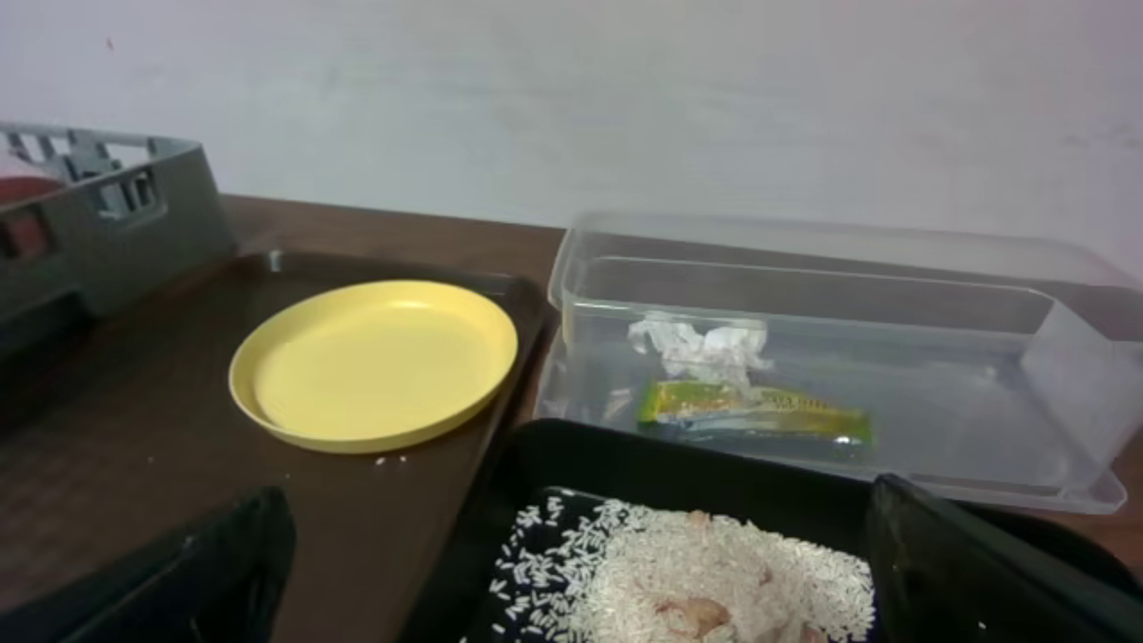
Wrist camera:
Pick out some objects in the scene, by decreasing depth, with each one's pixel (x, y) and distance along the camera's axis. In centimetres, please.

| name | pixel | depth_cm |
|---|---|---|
| gray plastic basket | [133, 215] | 47.3 |
| yellow plate | [390, 365] | 40.0 |
| clear plastic container | [993, 370] | 39.6 |
| crumpled white tissue | [722, 354] | 37.0 |
| yellow green snack wrapper | [692, 406] | 34.4 |
| brown serving tray | [141, 436] | 33.8 |
| black tray | [540, 459] | 30.7 |
| white rice | [613, 576] | 26.3 |

